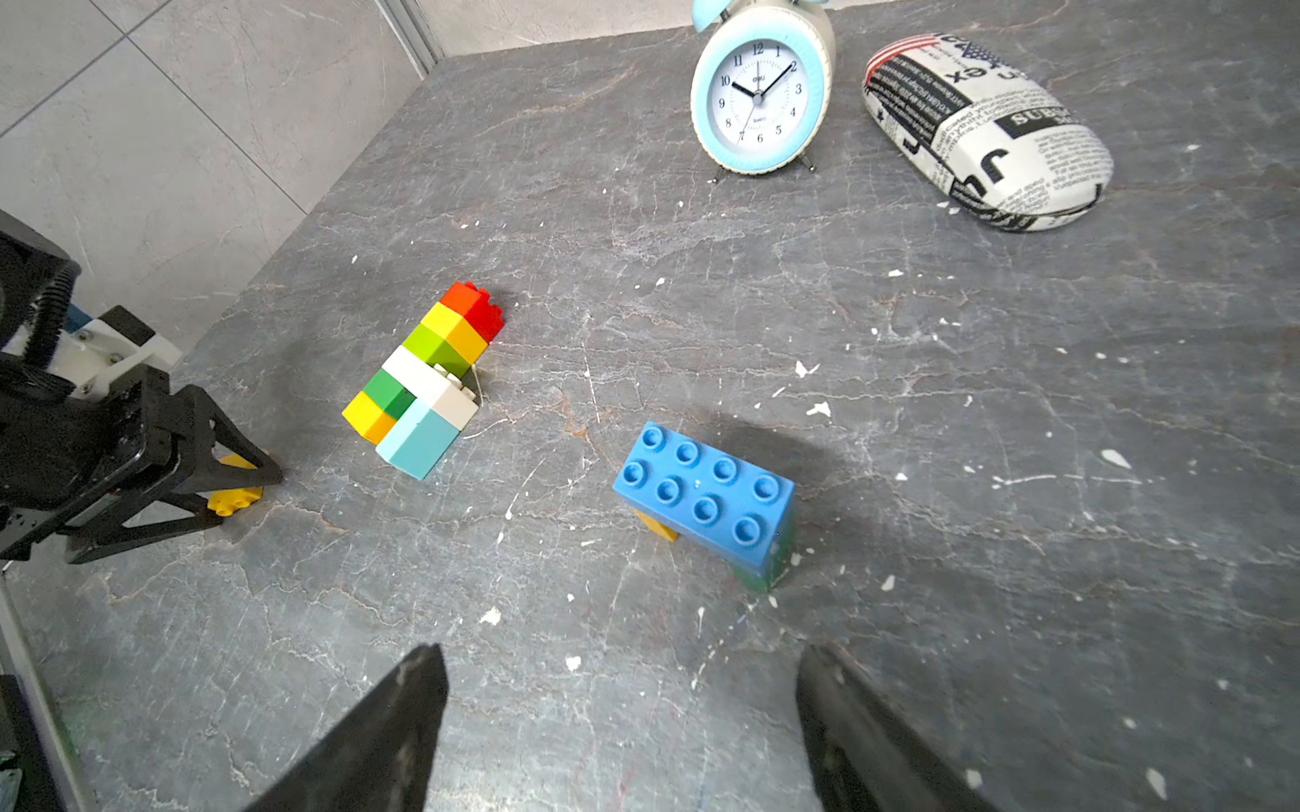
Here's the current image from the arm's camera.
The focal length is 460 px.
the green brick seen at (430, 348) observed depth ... 299 millimetres.
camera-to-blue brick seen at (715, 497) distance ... 169 millimetres.
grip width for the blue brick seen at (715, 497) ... 32 millimetres.
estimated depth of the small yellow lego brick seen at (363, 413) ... 291 millimetres.
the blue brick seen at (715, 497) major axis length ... 63 millimetres.
